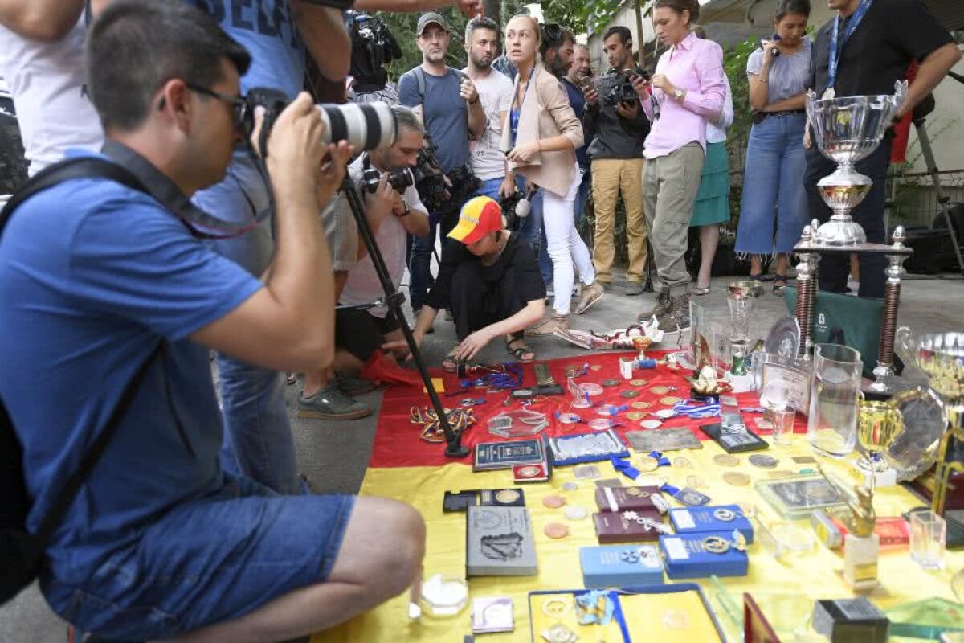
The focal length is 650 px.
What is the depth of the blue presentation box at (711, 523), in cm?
171.0
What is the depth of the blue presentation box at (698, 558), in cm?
154.8
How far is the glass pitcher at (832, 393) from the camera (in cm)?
210.2
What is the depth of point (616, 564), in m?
1.557
